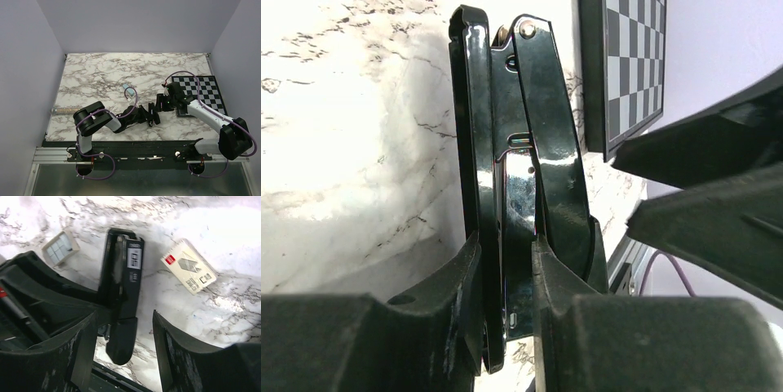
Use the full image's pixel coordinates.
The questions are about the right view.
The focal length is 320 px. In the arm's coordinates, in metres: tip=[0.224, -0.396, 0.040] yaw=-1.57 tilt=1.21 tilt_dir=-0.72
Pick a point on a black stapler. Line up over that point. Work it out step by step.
Black stapler: at (530, 139)
Going straight down, the gripper lands at: (510, 240)
Error right in the picture ≈ -0.016 m (measured parallel to the ground, though from here the point appears right of the landing spot)
Error up in the picture ≈ 0.044 m
Picture right, in the arm's axes = (cos(yaw), sin(yaw)) = (cos(-1.57), sin(-1.57)) = (0.001, -1.000)
Picture up, in the arm's axes = (-sin(yaw), cos(yaw)) = (1.000, 0.001)
Move = error right * picture right + error up * picture up = -0.016 * (0.001, -1.000) + 0.044 * (1.000, 0.001) = (0.044, 0.016) m
New position = tip + move = (0.224, -0.396) + (0.044, 0.016) = (0.268, -0.380) m
Length of the move = sqrt(0.044^2 + 0.016^2) = 0.047 m
Lined up before the move (within 0.02 m)? 0.047 >= 0.02, so no
